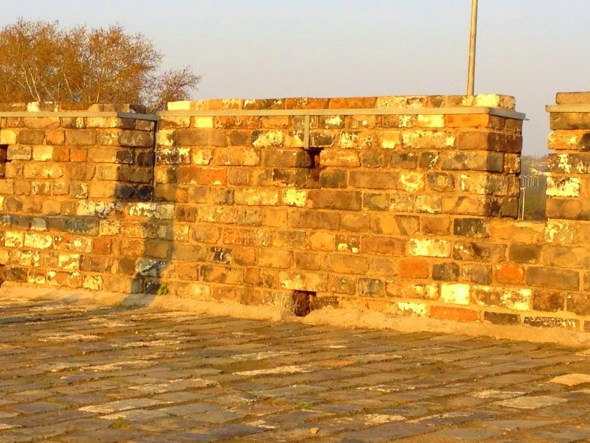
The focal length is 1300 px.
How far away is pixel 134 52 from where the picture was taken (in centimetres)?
5969

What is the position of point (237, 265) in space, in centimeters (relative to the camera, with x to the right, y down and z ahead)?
(-48, 37, 1098)

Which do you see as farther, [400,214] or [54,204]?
[54,204]

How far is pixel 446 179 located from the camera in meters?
9.85

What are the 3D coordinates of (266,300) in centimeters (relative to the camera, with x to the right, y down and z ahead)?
(-24, 66, 1077)

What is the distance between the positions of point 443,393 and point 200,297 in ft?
14.9

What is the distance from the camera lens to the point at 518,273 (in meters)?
9.56

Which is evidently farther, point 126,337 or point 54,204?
point 54,204

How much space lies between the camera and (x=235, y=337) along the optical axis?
30.3 feet

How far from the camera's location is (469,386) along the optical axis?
23.4ft

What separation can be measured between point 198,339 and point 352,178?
6.83 feet

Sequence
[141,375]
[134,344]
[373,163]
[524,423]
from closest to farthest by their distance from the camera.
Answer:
[524,423] → [141,375] → [134,344] → [373,163]

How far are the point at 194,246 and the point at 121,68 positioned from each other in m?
49.4

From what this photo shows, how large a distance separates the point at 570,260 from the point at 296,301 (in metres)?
2.40

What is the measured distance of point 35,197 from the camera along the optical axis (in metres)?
12.1

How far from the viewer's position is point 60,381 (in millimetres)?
6995

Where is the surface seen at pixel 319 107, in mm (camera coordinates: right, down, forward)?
(195, -923, 10580)

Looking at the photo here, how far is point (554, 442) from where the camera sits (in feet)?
18.3

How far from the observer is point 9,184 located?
484 inches

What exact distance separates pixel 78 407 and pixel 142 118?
18.8ft

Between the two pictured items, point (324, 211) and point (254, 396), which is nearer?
point (254, 396)

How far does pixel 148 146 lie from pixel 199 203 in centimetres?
84

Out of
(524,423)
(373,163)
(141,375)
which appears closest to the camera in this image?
(524,423)
